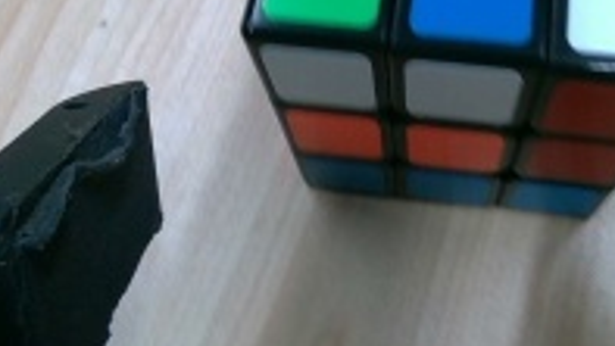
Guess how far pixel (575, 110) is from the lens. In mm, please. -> 81
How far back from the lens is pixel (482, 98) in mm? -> 83
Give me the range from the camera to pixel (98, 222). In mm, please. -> 85
